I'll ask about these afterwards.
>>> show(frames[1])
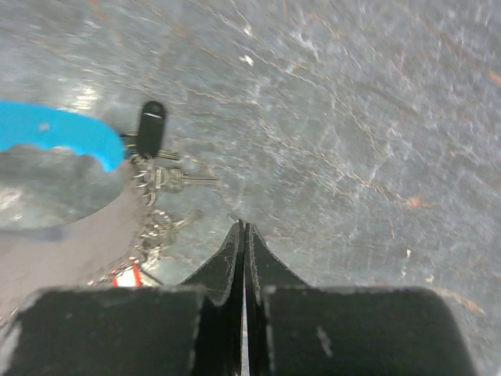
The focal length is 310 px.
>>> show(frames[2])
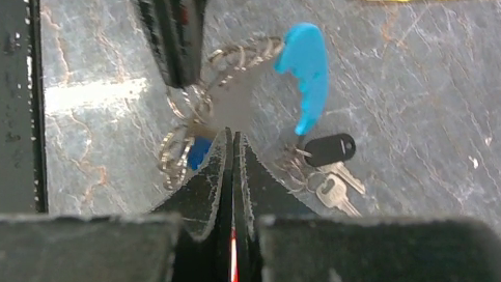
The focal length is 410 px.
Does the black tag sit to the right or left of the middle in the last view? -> right
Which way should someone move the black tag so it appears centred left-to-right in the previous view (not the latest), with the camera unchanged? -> right
